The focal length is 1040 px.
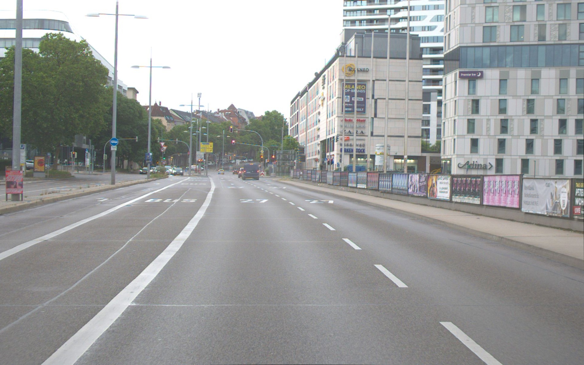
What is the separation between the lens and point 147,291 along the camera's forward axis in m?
12.7

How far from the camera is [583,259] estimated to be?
1650 centimetres

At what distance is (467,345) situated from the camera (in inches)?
357

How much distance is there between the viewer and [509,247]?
20208 millimetres

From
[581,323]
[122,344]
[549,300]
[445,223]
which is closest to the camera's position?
[122,344]

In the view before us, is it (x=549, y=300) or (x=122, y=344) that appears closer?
(x=122, y=344)

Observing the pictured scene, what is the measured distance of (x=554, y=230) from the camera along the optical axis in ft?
75.4

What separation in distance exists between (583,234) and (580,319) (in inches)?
456

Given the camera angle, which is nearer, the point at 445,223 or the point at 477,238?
the point at 477,238

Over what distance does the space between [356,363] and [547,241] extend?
12.5 m

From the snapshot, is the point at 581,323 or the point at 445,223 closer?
the point at 581,323

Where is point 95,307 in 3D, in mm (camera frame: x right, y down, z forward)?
(-2111, 1392, 11307)

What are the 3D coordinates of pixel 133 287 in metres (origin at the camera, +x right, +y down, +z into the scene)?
(-1.95, 1.35, 12.99)

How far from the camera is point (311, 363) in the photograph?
815 centimetres

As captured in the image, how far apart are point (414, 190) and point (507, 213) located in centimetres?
1412

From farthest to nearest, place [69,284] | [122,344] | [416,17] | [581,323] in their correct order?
[416,17] > [69,284] > [581,323] > [122,344]

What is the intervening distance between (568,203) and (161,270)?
40.6ft

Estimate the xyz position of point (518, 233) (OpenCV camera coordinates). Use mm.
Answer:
(4822, 1152, 22019)

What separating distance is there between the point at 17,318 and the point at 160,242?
9699mm

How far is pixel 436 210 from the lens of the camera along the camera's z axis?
33.1m

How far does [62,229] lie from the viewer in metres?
24.1

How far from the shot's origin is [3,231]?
23.2 m

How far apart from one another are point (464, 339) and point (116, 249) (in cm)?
1046
